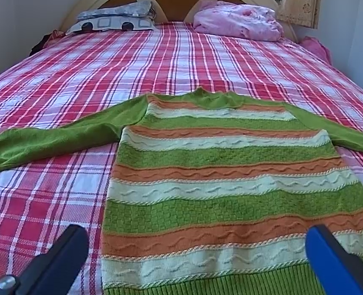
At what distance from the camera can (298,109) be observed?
0.603 metres

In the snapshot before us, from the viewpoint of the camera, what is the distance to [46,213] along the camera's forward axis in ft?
1.009

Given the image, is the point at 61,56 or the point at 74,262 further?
the point at 61,56

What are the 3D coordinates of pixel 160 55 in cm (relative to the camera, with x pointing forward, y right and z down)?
(96.7, -8.6, -35.5)

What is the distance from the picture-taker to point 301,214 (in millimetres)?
316

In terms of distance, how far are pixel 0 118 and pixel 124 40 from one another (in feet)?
2.838

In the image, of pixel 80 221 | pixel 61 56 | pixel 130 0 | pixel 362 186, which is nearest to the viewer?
pixel 80 221

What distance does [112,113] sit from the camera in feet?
1.765

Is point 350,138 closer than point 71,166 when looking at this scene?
No

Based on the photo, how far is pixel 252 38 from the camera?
1.417m

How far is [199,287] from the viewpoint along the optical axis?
9.44 inches

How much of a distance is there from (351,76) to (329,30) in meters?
0.490

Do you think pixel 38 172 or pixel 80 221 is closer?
pixel 80 221

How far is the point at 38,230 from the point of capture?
28.5 centimetres

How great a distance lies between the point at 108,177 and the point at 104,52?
0.835m

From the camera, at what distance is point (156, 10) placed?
174.7cm

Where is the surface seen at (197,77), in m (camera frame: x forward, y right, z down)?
(0.774, 0.048, -0.213)

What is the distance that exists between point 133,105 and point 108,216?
0.315m

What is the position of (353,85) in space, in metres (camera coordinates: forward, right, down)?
(0.920, 0.729, -0.270)

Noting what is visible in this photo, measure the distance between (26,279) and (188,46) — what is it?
1.180m

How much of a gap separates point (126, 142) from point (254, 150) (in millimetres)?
214

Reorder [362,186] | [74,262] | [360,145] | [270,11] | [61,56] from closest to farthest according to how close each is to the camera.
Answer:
[74,262] < [362,186] < [360,145] < [61,56] < [270,11]

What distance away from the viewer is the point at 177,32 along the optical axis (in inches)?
56.83
